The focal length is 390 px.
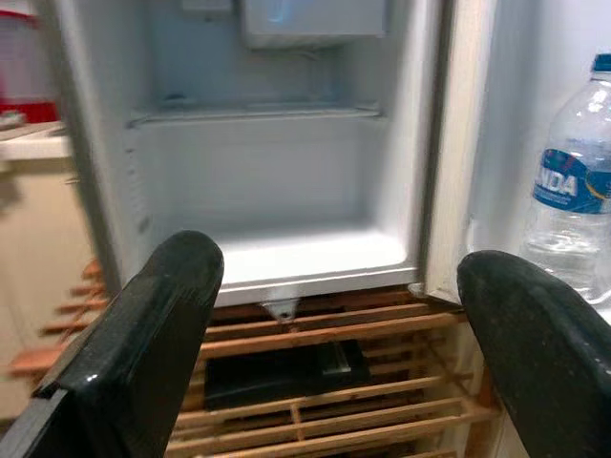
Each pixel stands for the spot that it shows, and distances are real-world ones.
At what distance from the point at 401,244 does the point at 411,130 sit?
152 millimetres

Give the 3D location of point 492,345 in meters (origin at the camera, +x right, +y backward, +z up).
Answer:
(0.041, -0.087, -0.026)

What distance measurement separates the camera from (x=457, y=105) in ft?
1.186

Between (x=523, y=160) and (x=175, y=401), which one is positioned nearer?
(x=175, y=401)

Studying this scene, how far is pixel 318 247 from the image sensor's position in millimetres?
573

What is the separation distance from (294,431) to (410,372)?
24.8 centimetres

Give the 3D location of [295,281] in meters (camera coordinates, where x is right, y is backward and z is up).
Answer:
(-0.018, -0.498, -0.065)

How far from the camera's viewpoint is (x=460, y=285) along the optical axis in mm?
102

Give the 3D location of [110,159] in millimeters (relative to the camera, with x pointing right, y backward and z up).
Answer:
(-216, -420, 76)

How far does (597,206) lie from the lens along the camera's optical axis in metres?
0.285

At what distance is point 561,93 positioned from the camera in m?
0.335

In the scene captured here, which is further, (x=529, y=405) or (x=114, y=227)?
(x=114, y=227)

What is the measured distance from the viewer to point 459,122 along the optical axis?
363mm

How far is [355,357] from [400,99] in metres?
0.393

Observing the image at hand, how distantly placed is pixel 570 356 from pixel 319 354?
58.1 centimetres

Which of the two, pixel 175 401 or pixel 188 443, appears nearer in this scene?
pixel 175 401

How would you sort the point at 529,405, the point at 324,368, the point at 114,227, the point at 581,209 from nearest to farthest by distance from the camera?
the point at 529,405 < the point at 581,209 < the point at 114,227 < the point at 324,368

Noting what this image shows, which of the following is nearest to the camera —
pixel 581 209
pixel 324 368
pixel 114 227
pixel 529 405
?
pixel 529 405

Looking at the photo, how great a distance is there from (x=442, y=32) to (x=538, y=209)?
8.06 inches

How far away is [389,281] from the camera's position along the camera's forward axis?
512 millimetres

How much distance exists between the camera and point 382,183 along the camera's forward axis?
565 mm

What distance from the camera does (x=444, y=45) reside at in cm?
39.6

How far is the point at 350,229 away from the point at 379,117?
18.0cm
